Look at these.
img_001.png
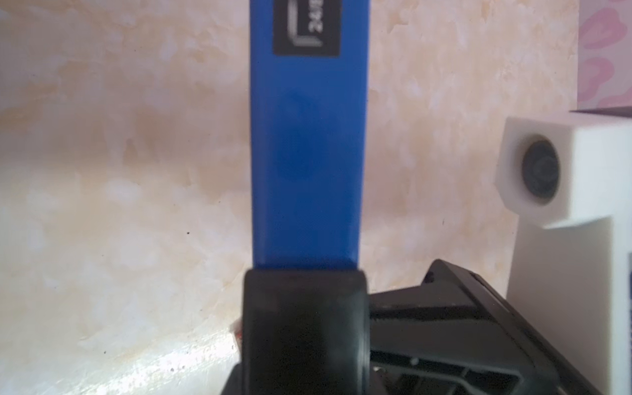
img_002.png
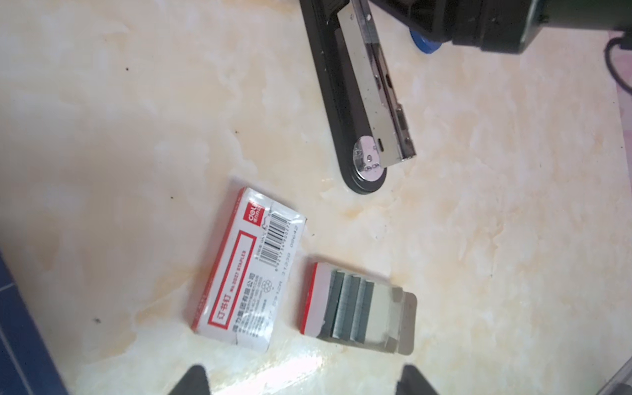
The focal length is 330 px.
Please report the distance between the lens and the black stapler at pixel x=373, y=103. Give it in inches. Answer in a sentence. The camera is separated from the black stapler at pixel x=373, y=103 by 7.8 inches.
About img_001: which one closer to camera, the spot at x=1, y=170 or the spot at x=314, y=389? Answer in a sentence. Out of the spot at x=1, y=170 and the spot at x=314, y=389, closest to the camera is the spot at x=314, y=389.
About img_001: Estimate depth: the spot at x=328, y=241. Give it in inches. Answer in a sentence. From where the picture was taken, the spot at x=328, y=241 is about 2.9 inches away.
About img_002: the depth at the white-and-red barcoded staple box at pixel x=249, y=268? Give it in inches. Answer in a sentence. Along the camera's viewing axis, the white-and-red barcoded staple box at pixel x=249, y=268 is 6.4 inches out.
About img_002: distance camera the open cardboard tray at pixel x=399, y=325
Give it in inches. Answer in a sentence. The picture puts the open cardboard tray at pixel x=399, y=325 at a depth of 8.8 inches.
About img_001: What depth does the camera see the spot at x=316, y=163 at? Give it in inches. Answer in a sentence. The picture puts the spot at x=316, y=163 at a depth of 2.7 inches.
